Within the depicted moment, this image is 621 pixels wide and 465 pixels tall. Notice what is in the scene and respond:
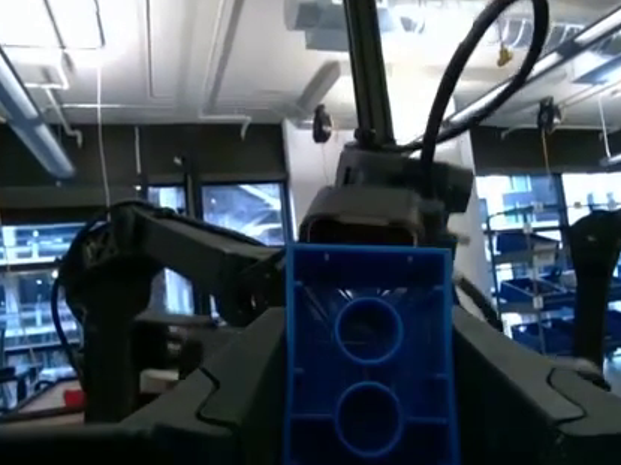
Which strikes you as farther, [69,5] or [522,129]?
[522,129]

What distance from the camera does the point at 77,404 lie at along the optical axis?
178.0 centimetres

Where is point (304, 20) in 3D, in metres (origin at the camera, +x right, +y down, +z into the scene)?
(-0.033, -1.256, 2.898)

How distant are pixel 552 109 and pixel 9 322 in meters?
5.612

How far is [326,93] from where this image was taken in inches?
171.47

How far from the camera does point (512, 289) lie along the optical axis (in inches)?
182.54

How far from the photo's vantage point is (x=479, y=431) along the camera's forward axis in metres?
0.076

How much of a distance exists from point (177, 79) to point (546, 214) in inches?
160.21

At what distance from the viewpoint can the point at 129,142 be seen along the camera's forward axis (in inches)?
181.83

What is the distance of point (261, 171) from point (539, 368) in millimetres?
4807

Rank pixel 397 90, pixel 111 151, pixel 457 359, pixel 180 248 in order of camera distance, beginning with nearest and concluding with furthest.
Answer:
pixel 457 359, pixel 180 248, pixel 397 90, pixel 111 151

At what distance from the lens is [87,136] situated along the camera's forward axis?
4.542 metres

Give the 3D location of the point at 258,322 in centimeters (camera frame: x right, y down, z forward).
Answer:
(-1.0, 1.8, 9.6)

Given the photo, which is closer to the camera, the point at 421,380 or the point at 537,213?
the point at 421,380

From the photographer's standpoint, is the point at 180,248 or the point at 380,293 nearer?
the point at 380,293

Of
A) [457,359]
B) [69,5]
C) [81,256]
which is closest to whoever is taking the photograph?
[457,359]

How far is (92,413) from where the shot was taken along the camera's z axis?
47.0 centimetres

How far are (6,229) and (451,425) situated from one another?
16.335 feet

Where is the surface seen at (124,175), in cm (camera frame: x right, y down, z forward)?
(-172.8, -52.8, 456.5)

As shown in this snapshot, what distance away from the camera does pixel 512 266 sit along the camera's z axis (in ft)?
15.550

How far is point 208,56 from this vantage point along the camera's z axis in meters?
3.784

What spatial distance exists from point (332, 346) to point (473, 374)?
0.99 inches

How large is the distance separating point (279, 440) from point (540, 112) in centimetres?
590.6
